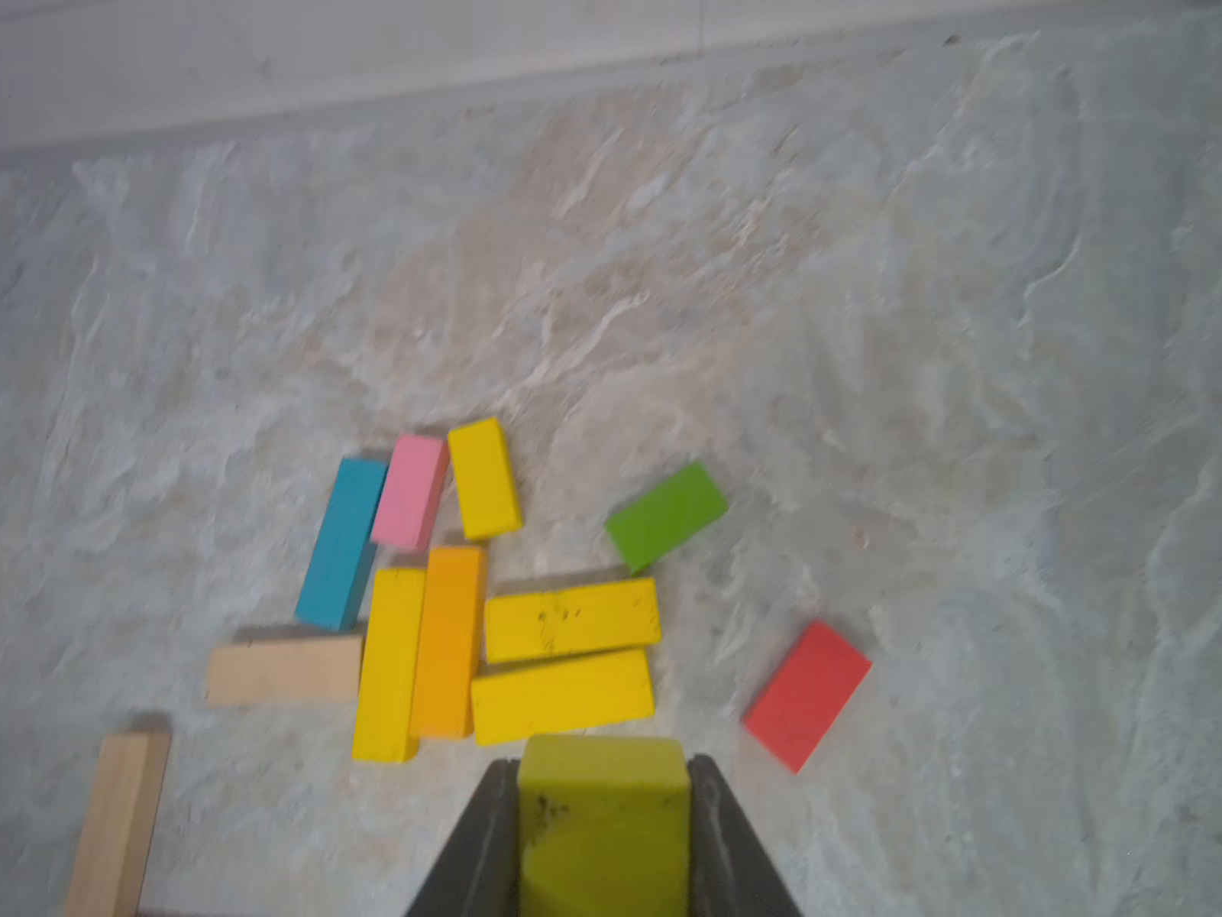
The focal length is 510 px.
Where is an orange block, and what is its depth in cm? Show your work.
Position in the image: (459, 565)
Opposite edges: (419, 639), (478, 645)
Apparent span = sqrt((478 - 419)^2 + (645 - 639)^2) = 59 px
Real span: about 3.2 cm
Distance from the camera = focal length * real span / apparent span = 510 * 3.2 / 59 = 27.7 cm
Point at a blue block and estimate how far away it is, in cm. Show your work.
Position in the image: (341, 558)
Opposite edges: (318, 535), (374, 551)
Apparent span = sqrt((374 - 318)^2 + (551 - 535)^2) = 58 px
Real span: about 3.4 cm
Distance from the camera = focal length * real span / apparent span = 510 * 3.4 / 58 = 29.9 cm
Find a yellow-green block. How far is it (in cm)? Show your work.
Position in the image: (601, 788)
Opposite edges: (519, 826), (690, 826)
Apparent span = 690 - 519 = 171 px
Real span: about 2.6 cm
Distance from the camera = focal length * real span / apparent span = 510 * 2.6 / 171 = 7.8 cm
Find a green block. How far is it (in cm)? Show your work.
Position in the image: (652, 526)
Opposite edges: (618, 549), (714, 483)
Apparent span = sqrt((714 - 618)^2 + (549 - 483)^2) = 116 px
Real span: about 6.1 cm
Distance from the camera = focal length * real span / apparent span = 510 * 6.1 / 116 = 26.8 cm
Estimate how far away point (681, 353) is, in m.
0.310
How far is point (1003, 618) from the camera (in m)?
0.250
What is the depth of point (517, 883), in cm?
8.1
